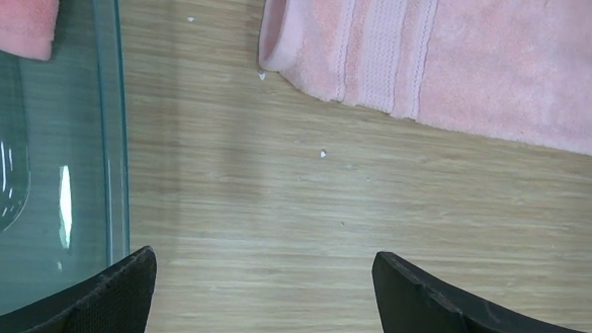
fingertips to the salmon-pink terry towel located at (484, 50) along approach axis: 0.230 m
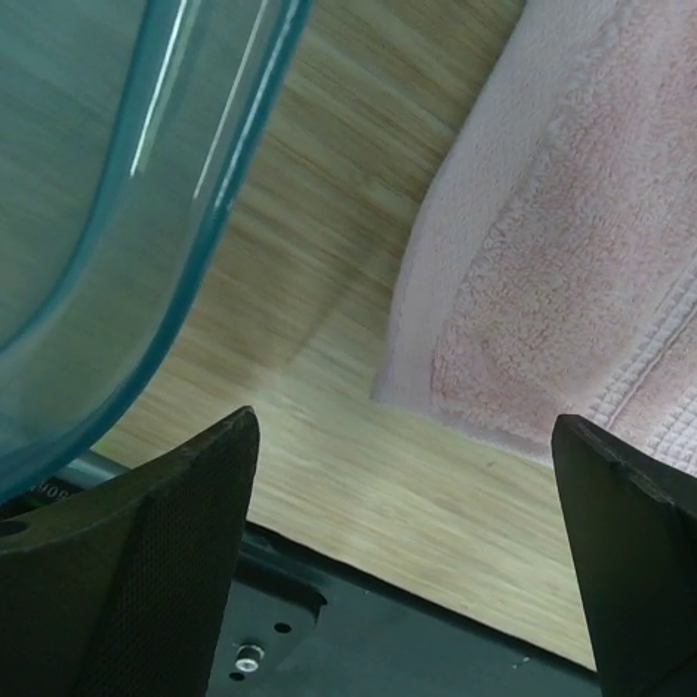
fingertips to the towel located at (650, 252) along approach axis: 0.024 m
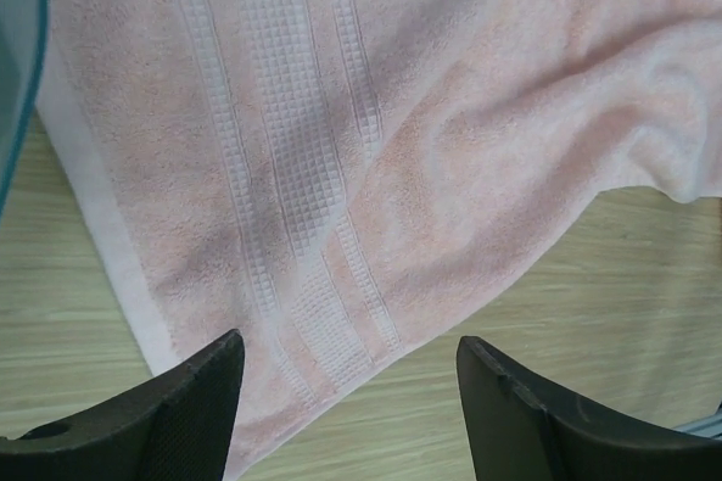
fingertips to the towel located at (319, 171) along approach axis: 0.115 m
